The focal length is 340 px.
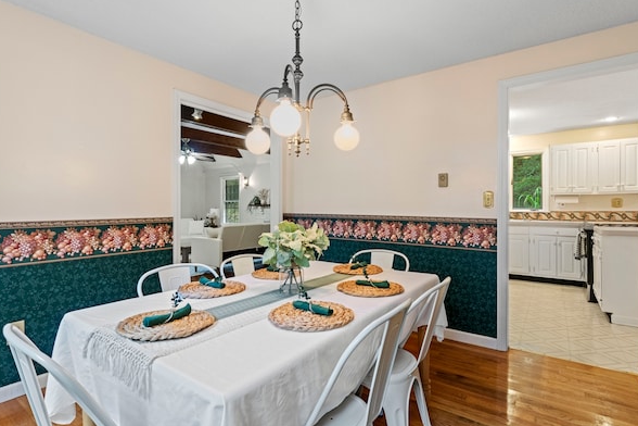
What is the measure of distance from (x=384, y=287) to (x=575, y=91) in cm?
331

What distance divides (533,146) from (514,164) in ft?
1.30

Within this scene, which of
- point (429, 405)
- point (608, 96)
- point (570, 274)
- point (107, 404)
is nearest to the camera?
point (107, 404)

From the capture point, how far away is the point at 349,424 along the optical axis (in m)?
1.19

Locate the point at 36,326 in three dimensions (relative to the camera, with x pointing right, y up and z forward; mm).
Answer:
(-1815, -727, 2153)

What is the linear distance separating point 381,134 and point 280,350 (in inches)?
109

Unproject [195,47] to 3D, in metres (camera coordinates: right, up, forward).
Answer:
(-0.96, 1.29, 2.60)

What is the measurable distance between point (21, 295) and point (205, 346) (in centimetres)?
180

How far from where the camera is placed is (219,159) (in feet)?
30.3

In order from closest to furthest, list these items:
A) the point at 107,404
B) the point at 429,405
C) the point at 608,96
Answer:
the point at 107,404 < the point at 429,405 < the point at 608,96

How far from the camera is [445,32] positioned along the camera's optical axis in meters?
2.41

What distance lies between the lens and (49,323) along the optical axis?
2.21 m

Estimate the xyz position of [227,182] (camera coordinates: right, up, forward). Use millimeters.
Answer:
(-2686, 909, 9843)

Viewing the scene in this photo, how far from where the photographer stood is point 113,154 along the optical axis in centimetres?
253

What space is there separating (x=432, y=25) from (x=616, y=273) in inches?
119

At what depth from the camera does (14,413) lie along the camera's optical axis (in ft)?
6.33

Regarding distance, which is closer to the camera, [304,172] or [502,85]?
[502,85]

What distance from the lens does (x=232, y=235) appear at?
6.25 m

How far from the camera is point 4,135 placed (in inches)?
79.8

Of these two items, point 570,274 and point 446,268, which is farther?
point 570,274

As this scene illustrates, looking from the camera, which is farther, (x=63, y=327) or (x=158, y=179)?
(x=158, y=179)

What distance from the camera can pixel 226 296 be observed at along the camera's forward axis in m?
1.70

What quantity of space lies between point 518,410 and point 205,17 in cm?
309
